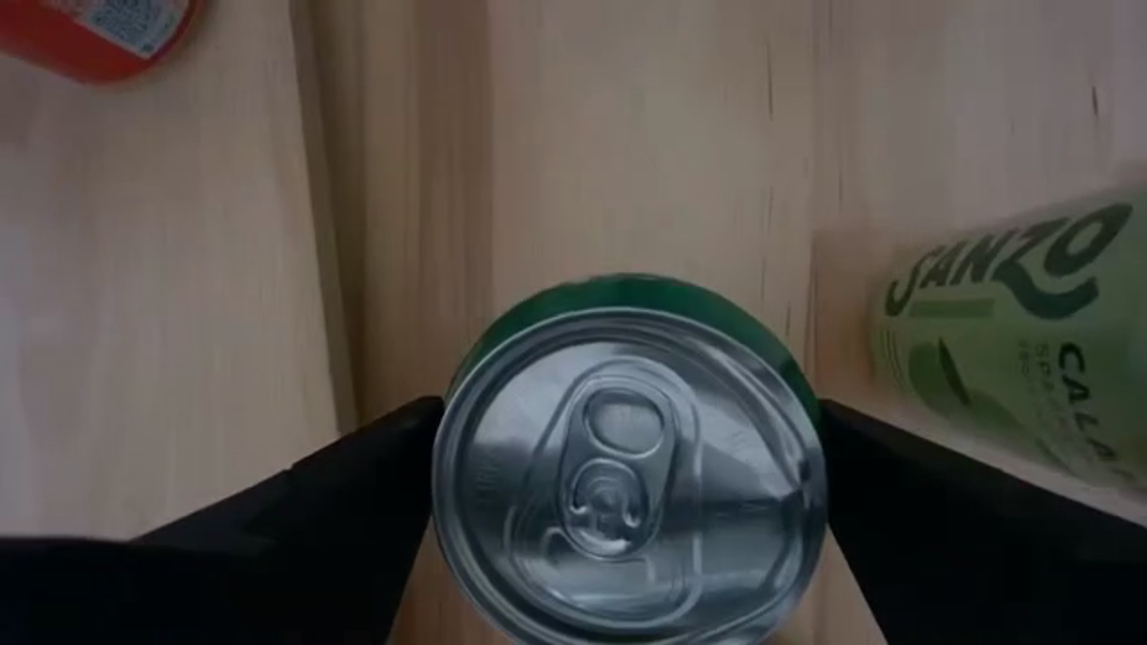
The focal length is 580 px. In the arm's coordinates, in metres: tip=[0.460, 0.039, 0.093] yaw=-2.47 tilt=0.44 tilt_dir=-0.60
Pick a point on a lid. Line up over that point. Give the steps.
Lid: at (631, 463)
Where the gripper would land: (630, 429)
Gap right in the picture ≈ 0.001 m
Gap up in the picture ≈ -0.002 m
Picture right, in the arm's axes = (cos(yaw), sin(yaw)) = (cos(-2.47), sin(-2.47)) = (-0.783, -0.622)
Picture up, in the arm's axes = (-sin(yaw), cos(yaw)) = (0.622, -0.783)
Move = gap right * picture right + gap up * picture up = 0.001 * (-0.783, -0.622) + (-0.002) * (0.622, -0.783) = (-0.002, 0.001) m
New position = tip + move = (0.460, 0.039) + (-0.002, 0.001) = (0.458, 0.040) m
Distance to move = sqrt((-0.002)^2 + 0.001^2) = 0.002 m
Lined up before moving (within 0.02 m)? 0.002 < 0.02, so yes
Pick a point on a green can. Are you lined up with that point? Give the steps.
Green can: at (1009, 332)
Where the gripper would land: (630, 429)
Gap right in the picture ≈ 0.076 m
Gap up in the picture ≈ 0.018 m
Picture right, in the arm's axes = (cos(yaw), sin(yaw)) = (cos(-2.47), sin(-2.47)) = (-0.783, -0.622)
Picture up, in the arm's axes = (-sin(yaw), cos(yaw)) = (0.622, -0.783)
Move = gap right * picture right + gap up * picture up = 0.076 * (-0.783, -0.622) + 0.018 * (0.622, -0.783) = (-0.048, -0.061) m
New position = tip + move = (0.460, 0.039) + (-0.048, -0.061) = (0.412, -0.022) m
Distance to move = sqrt((-0.048)^2 + (-0.061)^2) = 0.078 m
Lined up (within 0.02 m)? 0.078 >= 0.02, so no
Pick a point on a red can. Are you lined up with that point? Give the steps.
Red can: at (101, 42)
Where the gripper would land: (630, 429)
Gap right in the picture ≈ -0.136 m
Gap up in the picture ≈ 0.097 m
Picture right, in the arm's axes = (cos(yaw), sin(yaw)) = (cos(-2.47), sin(-2.47)) = (-0.783, -0.622)
Picture up, in the arm's axes = (-sin(yaw), cos(yaw)) = (0.622, -0.783)
Move = gap right * picture right + gap up * picture up = -0.136 * (-0.783, -0.622) + 0.097 * (0.622, -0.783) = (0.167, 0.009) m
New position = tip + move = (0.460, 0.039) + (0.167, 0.009) = (0.627, 0.048) m
Distance to move = sqrt(0.167^2 + 0.009^2) = 0.167 m
Lined up (within 0.02 m)? 0.167 >= 0.02, so no
